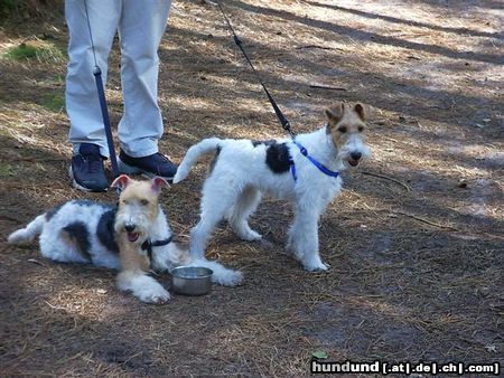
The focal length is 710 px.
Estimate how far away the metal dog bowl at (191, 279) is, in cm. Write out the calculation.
Opposite edges: (171, 280), (211, 280)
Actual span ≈ 25.2 cm
Span in the image = 211 − 171 = 40 px
Distance from the camera = focal length × actual span ÷ span in the image = 710 × 25.2 ÷ 40 = 447.3 cm
